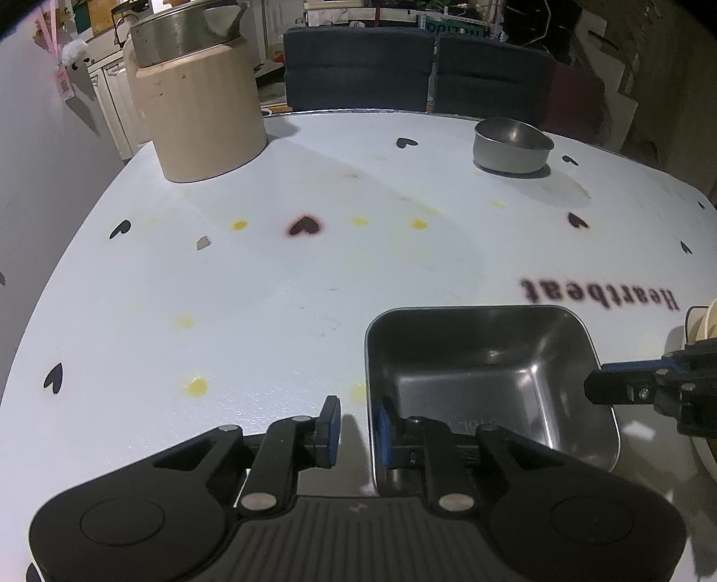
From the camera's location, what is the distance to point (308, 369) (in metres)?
0.214

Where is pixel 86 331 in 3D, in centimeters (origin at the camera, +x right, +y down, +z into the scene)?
(-24.5, 0.3, 22.8)

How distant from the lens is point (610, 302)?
0.245 metres

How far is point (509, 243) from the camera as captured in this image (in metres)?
0.280

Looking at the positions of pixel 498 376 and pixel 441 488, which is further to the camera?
pixel 498 376

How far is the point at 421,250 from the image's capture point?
272 millimetres

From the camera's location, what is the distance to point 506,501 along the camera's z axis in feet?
0.183

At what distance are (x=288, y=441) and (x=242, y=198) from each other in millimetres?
296

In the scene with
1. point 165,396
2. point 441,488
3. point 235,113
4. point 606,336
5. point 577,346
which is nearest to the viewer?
point 441,488

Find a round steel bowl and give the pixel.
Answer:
(513, 146)

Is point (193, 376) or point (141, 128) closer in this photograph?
point (193, 376)

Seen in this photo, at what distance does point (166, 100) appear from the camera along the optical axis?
24.6 centimetres

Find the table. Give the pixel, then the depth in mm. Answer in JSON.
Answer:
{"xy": [314, 278], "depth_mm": 255}

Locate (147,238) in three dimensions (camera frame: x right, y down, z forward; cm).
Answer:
(-21.8, -9.2, 28.8)

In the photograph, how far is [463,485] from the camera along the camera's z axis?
64 mm

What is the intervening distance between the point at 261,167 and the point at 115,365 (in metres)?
0.267

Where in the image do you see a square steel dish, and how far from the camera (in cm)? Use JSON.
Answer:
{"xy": [484, 372], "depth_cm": 20.7}

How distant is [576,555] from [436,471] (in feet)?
0.130

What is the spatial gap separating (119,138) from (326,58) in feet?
6.603

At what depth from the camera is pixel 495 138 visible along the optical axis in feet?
1.166
